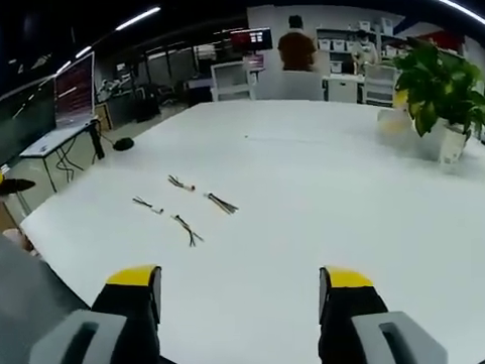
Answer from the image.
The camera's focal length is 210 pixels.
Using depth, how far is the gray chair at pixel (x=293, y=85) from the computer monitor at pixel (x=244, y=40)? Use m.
2.275 metres
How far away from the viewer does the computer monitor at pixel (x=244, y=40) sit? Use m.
2.893 metres
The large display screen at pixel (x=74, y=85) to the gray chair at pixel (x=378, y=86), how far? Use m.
3.090 metres
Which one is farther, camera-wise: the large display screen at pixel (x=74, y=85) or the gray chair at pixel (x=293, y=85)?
The gray chair
